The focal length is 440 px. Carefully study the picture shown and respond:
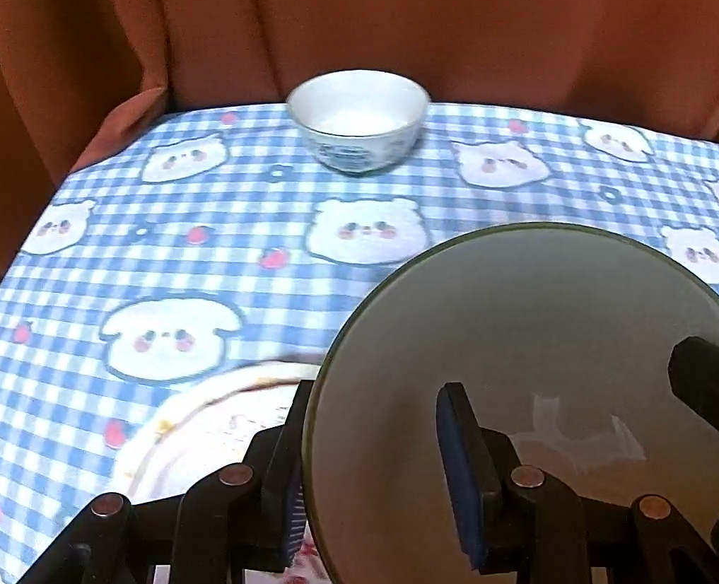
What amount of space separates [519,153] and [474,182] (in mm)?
81

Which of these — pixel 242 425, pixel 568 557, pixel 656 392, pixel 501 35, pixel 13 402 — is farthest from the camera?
pixel 501 35

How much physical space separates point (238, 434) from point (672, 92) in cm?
59.3

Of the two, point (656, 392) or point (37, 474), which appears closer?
point (656, 392)

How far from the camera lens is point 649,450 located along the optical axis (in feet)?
0.36

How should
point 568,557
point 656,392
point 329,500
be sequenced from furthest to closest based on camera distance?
1. point 656,392
2. point 329,500
3. point 568,557

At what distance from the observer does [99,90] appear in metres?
0.47

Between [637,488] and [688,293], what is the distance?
6.3cm

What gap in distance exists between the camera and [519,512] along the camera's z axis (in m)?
0.07

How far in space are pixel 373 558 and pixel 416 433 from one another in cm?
4.3

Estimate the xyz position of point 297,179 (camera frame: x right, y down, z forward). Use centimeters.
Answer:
(-6.0, -10.7, 40.4)

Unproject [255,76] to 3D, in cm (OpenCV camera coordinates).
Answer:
(-12.3, -24.9, 45.4)

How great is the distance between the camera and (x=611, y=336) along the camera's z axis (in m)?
0.12

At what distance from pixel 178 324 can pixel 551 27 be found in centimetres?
47.0

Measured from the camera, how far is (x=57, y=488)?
231 mm

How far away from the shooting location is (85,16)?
0.39m

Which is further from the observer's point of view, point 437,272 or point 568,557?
point 437,272

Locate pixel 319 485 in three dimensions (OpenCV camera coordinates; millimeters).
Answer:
(-9, 41, 86)

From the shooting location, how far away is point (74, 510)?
0.22 m

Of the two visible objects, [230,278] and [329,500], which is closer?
[329,500]

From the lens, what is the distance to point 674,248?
1.128ft

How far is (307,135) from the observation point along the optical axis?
0.34 metres

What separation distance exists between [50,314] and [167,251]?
127 mm
